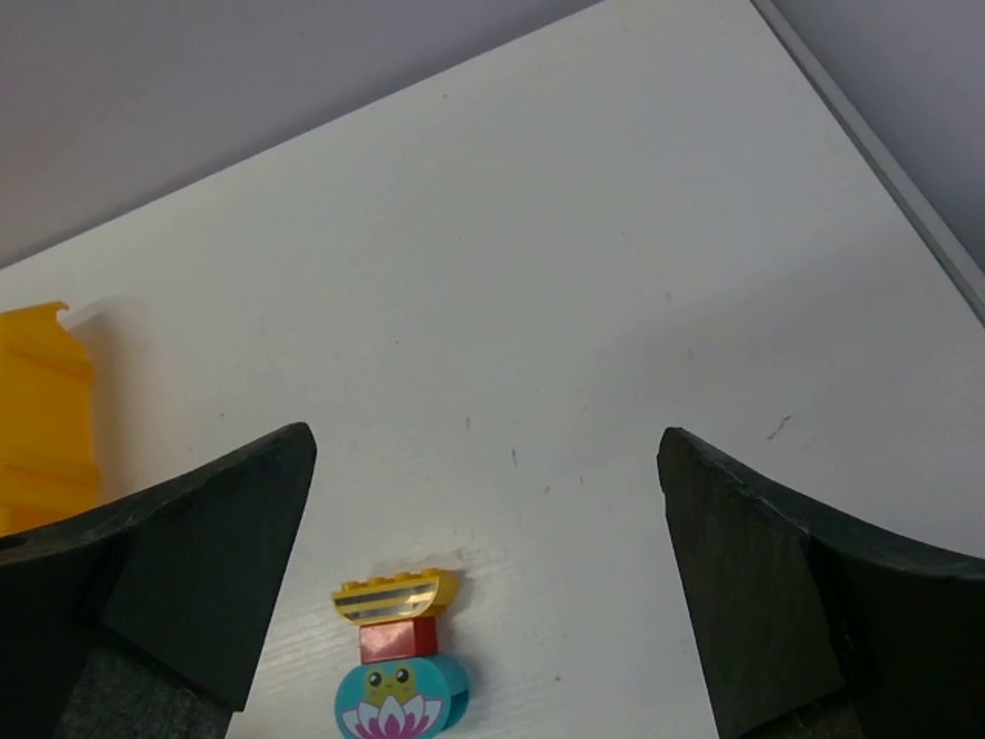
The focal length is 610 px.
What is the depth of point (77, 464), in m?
0.419
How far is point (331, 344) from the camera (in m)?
0.425
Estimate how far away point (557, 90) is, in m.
0.455
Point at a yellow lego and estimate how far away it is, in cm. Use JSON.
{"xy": [402, 596], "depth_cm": 32.0}
